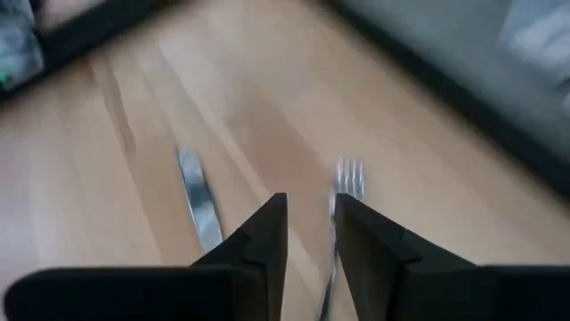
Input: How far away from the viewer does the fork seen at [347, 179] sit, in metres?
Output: I'd say 0.212 metres.
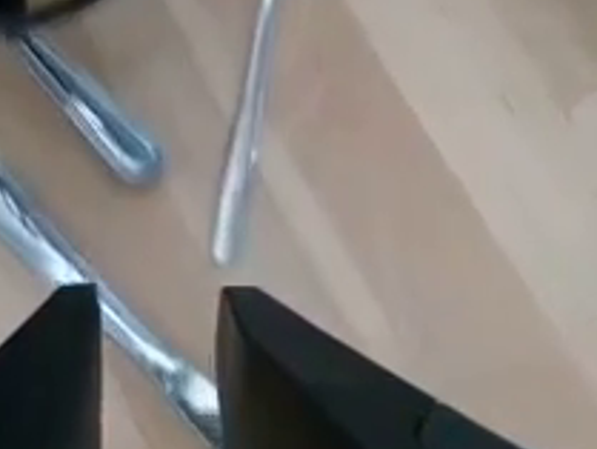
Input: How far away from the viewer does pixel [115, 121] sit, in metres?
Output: I'd say 0.342 metres.
